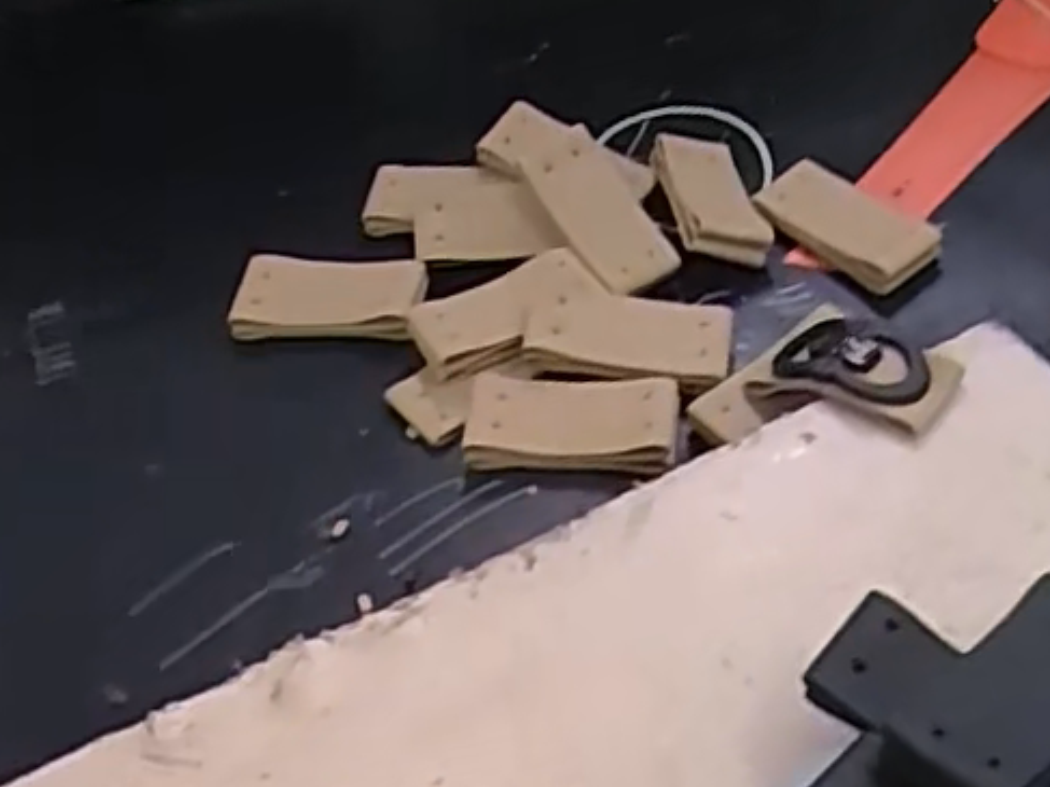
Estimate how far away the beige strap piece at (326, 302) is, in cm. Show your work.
Endpoints: (234, 296), (425, 296)
Physical size ≈ 6.4 cm
Apparent size = 425 - 234 = 191 px
Focal length ≈ 1260 px
Depth = focal length × physical size / apparent size = 1260 × 6.4 / 191 = 42.2 cm
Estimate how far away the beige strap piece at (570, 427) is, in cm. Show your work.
Endpoints: (464, 422), (678, 429)
Physical size ≈ 6.5 cm
Apparent size = √((678 - 464)² + (429 - 422)²) = 214 px
Depth = focal length × physical size / apparent size = 1260 × 6.5 / 214 = 38.3 cm
